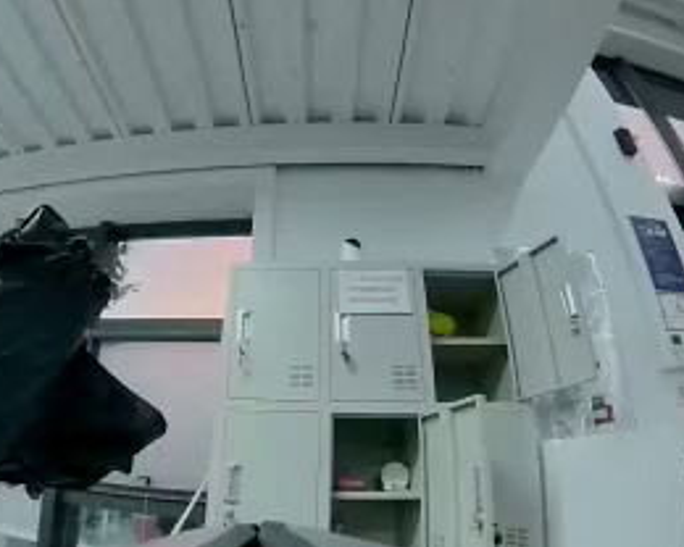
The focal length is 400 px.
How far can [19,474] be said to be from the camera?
0.160 m

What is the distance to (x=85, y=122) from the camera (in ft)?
6.110

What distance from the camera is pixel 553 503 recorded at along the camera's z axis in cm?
97.1

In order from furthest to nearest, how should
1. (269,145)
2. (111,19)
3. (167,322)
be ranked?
1. (269,145)
2. (167,322)
3. (111,19)

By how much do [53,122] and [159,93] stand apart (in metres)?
0.662

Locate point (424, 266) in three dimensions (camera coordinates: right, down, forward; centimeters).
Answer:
(26.5, -2.3, 129.1)

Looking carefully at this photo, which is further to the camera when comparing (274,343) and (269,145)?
(269,145)

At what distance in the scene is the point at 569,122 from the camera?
2530 mm

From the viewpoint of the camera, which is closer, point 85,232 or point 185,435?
point 185,435

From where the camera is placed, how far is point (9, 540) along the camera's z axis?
4.136ft

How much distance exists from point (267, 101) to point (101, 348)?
1547 mm

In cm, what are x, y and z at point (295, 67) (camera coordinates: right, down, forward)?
(-19.0, -98.0, 180.4)

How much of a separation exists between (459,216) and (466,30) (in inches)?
34.20

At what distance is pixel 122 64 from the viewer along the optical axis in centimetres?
162.9

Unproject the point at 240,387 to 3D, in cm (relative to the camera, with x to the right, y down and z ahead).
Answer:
(-27.7, 31.8, 104.7)

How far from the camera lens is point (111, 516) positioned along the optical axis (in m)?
1.445

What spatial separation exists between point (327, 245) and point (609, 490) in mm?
1435

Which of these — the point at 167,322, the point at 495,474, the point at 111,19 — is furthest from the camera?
the point at 167,322

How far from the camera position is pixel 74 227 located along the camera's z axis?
2173 mm

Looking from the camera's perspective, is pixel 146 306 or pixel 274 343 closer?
pixel 274 343

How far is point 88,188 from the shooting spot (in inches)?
77.01

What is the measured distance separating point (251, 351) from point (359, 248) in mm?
496

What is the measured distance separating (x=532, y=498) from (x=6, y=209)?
2.993m
